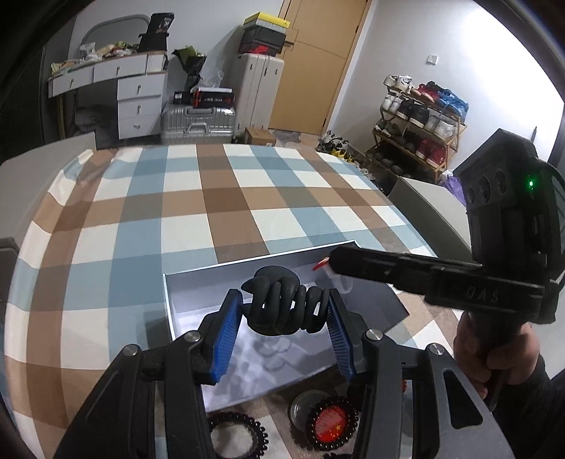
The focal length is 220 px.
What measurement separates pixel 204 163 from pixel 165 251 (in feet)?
0.747

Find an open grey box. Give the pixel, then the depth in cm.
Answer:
(198, 282), 15.6 cm

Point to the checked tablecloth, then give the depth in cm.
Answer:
(212, 198), 31.0 cm

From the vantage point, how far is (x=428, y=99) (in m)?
0.970

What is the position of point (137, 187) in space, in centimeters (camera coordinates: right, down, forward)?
(-23.5, -8.7, 28.7)

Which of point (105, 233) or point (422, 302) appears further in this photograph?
point (422, 302)

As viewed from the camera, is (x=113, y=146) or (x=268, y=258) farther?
(x=113, y=146)

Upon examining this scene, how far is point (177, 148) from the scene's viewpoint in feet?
1.339

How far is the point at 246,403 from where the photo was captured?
0.451ft

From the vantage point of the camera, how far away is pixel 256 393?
0.144m

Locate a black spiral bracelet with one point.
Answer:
(235,434)

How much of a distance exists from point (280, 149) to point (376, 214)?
284 mm

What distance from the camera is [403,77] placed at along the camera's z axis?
3.541ft

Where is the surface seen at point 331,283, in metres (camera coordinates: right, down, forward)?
(0.055, 0.048, 0.242)

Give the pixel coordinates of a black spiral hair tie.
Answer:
(283, 304)

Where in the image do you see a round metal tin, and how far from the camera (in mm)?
(307, 410), 142 mm

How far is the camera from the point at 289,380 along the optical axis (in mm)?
159

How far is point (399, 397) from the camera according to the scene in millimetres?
44

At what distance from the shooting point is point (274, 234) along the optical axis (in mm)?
287

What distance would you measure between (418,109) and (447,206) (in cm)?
107.3

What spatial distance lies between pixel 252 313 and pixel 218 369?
0.126 ft

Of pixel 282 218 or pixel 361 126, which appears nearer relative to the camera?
pixel 282 218
